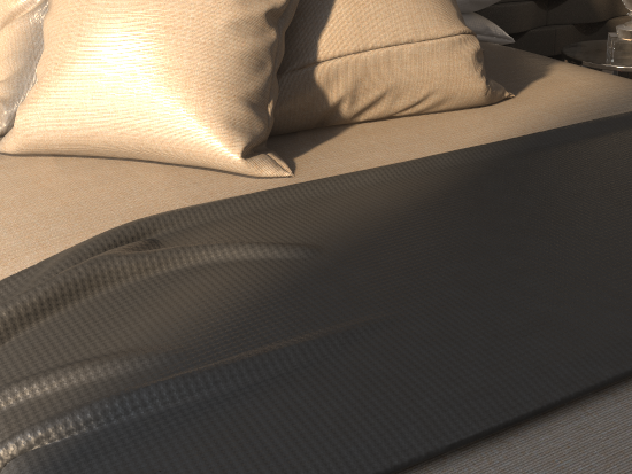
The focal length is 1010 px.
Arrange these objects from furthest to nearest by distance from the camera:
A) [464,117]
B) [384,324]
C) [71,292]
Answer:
1. [464,117]
2. [71,292]
3. [384,324]

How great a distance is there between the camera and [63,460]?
37.3 inches

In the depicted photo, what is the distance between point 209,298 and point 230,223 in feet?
0.70

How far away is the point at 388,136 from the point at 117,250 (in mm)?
710

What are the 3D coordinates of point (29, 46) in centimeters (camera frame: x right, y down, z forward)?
(-51, -34, 184)

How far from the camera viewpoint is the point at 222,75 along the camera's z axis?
159 centimetres

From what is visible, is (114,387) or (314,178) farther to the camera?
(314,178)

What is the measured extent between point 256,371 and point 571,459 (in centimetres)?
32

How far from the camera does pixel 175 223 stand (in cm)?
136

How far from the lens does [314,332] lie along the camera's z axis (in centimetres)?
110

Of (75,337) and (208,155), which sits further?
(208,155)

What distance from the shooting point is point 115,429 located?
98cm

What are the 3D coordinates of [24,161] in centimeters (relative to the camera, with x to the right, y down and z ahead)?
(-49, -13, 171)

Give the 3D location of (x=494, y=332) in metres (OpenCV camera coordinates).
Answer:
(0.19, 0.10, 1.09)

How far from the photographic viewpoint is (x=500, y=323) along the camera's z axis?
3.64 feet

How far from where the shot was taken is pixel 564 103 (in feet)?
6.60

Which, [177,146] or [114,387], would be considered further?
[177,146]

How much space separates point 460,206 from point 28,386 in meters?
0.65

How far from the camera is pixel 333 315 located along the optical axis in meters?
1.13

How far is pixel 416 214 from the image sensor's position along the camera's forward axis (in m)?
1.40

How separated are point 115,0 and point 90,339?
0.71 m

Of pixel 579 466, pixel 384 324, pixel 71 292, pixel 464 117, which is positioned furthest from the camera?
pixel 464 117

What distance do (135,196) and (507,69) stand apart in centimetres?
110
